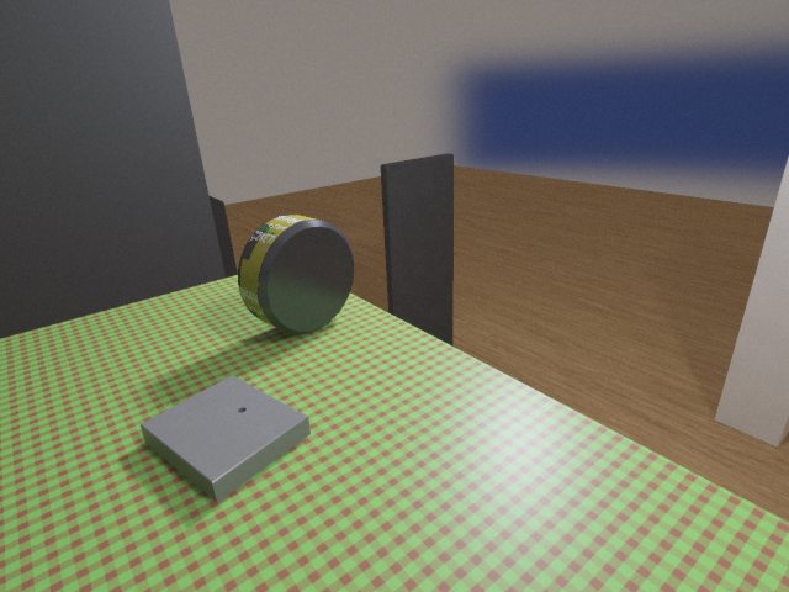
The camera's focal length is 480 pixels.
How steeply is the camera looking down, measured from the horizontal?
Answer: 24°
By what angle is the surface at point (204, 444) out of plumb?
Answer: 90°
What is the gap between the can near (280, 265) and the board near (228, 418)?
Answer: 5.0 centimetres
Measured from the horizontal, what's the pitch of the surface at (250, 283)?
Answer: 79°
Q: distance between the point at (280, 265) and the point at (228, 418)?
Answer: 10.9 centimetres
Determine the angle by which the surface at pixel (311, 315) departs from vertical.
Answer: 0°
